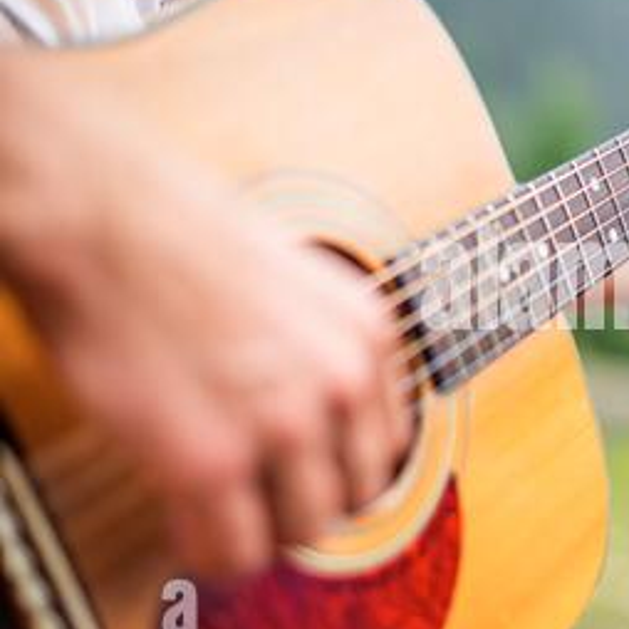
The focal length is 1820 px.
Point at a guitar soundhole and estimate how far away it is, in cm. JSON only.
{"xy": [412, 370], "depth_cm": 77.7}
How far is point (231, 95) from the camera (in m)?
0.74
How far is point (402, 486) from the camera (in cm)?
78.5
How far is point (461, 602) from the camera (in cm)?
81.1
